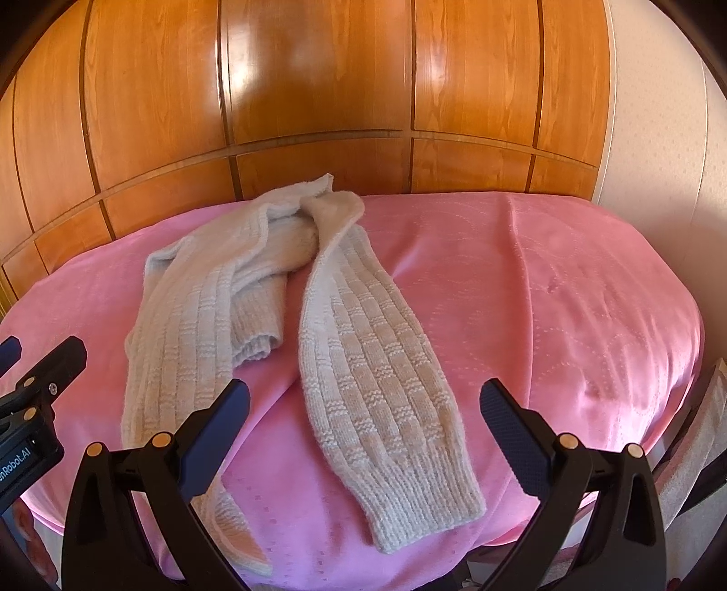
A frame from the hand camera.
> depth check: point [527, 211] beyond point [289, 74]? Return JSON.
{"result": true}
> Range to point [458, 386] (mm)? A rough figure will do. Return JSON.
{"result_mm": 264}
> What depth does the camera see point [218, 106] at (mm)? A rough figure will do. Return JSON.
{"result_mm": 420}
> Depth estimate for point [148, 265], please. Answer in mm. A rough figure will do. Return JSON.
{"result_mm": 381}
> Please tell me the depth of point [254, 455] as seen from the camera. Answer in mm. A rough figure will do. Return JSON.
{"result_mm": 201}
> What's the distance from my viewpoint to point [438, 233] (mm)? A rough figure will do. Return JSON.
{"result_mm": 451}
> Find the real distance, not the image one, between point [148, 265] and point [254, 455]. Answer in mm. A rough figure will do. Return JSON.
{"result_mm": 384}
